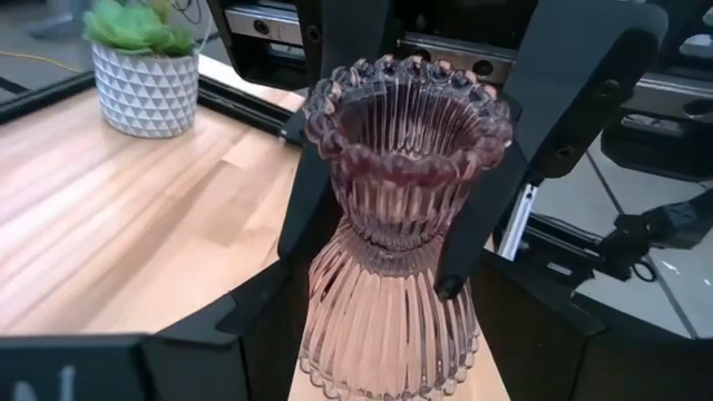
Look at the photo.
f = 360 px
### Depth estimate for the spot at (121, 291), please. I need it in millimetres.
~363 millimetres.

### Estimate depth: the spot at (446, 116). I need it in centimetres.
~7.9 centimetres.

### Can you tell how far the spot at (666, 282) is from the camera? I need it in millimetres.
~2421 millimetres.

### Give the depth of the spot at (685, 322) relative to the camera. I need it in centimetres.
~215.2 centimetres.

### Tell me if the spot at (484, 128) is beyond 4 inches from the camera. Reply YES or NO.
NO.

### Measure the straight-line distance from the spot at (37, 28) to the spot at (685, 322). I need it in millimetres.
~4250 millimetres.

